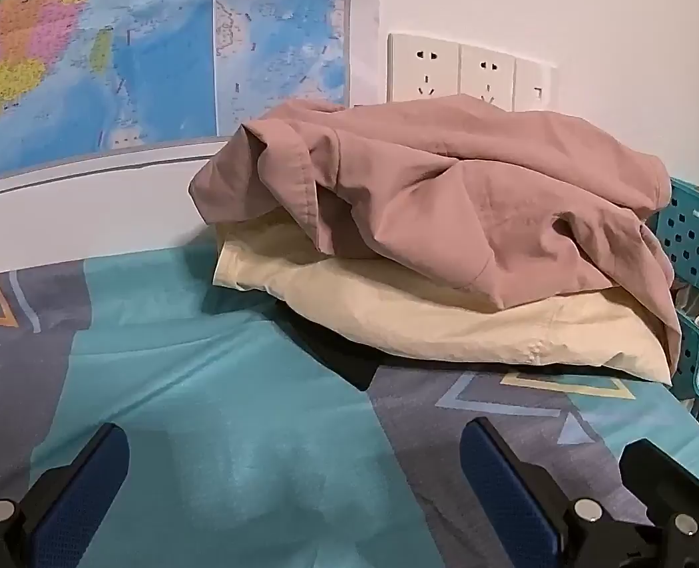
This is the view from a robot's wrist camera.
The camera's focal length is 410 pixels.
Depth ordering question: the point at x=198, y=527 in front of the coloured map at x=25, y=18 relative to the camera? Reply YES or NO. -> YES
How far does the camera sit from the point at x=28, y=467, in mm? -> 205
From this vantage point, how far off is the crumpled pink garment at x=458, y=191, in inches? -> 11.4
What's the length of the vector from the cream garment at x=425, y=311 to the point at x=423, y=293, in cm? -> 1.3
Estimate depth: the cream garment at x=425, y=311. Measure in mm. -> 303
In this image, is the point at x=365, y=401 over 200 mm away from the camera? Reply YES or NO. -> YES
